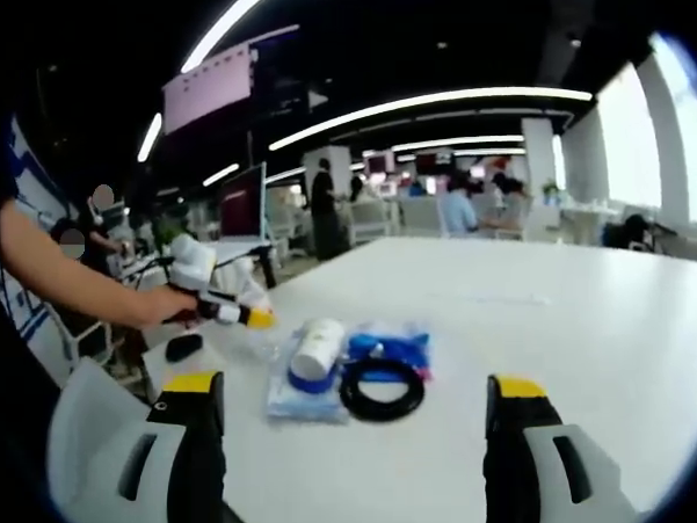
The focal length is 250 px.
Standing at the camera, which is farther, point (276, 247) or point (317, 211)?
point (317, 211)

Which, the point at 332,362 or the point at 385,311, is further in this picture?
the point at 385,311

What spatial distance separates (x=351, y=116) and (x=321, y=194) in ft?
5.77

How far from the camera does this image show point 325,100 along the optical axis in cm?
300.6

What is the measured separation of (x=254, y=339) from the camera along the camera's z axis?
0.47 metres

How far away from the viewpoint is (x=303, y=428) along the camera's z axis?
244 mm

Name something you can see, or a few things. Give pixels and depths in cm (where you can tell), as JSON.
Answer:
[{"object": "clear flat packet", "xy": [297, 400]}, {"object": "cup", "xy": [318, 348], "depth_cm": 30.9}, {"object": "black ring", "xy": [380, 390]}, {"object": "blue packets", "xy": [396, 340], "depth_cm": 34.9}, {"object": "white table", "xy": [549, 322], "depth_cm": 33.9}]

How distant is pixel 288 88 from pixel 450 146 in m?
5.46

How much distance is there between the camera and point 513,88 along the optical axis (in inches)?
92.96

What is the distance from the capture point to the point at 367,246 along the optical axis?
1.15m

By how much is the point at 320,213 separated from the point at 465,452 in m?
3.47

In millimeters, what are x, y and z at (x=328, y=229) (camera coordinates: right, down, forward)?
(-283, -469, 3525)

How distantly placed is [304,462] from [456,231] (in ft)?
7.29

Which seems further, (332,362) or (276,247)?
(276,247)

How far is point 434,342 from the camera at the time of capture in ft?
1.25

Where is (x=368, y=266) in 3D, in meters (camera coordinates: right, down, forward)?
(0.068, 0.016, 0.850)

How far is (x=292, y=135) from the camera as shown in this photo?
4.51 metres

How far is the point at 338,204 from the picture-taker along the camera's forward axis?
3471mm
